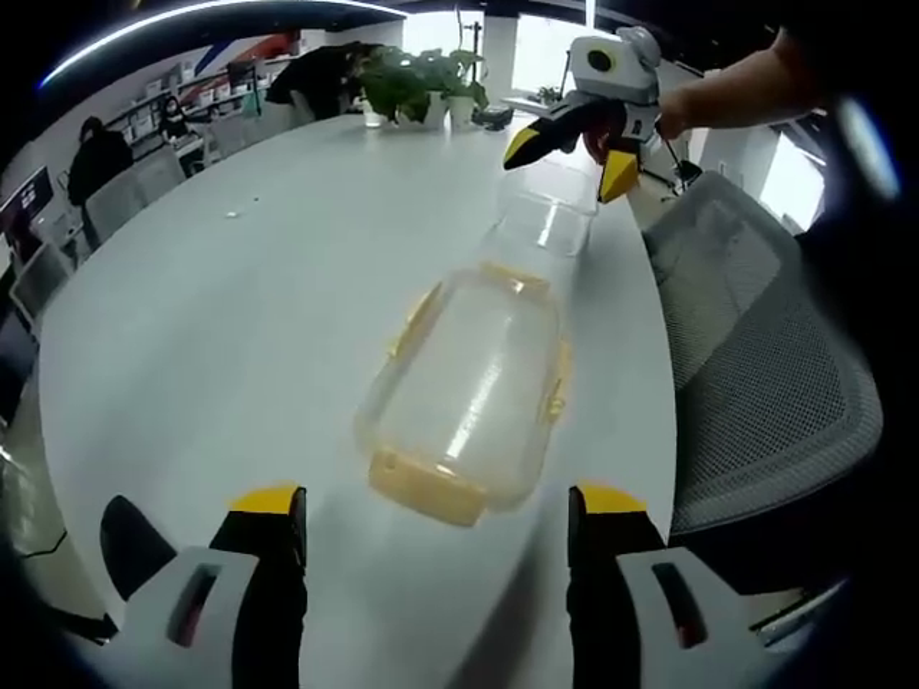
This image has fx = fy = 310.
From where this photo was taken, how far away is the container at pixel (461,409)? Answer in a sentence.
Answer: That's 18.5 centimetres.
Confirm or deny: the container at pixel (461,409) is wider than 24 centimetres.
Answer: no
